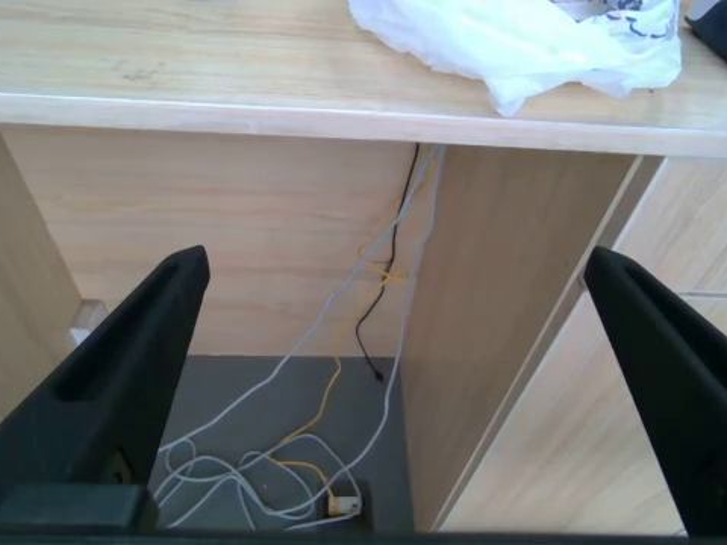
<question>What's the depth to the spot at pixel <53, 256> (cm)?</question>
<answer>101.5 centimetres</answer>
<question>Is the spot at pixel <185, 409> less than 300 centimetres away from where the picture was taken? True or false?</question>
<answer>true</answer>
<question>Find the distance between the spot at pixel <358, 226> and the camera. Use cm.</question>
<answer>102.0 centimetres</answer>
<question>So how much further back is the spot at pixel <218, 445> than the spot at pixel <94, 146>, then (cm)?</question>
<answer>27.6 centimetres</answer>
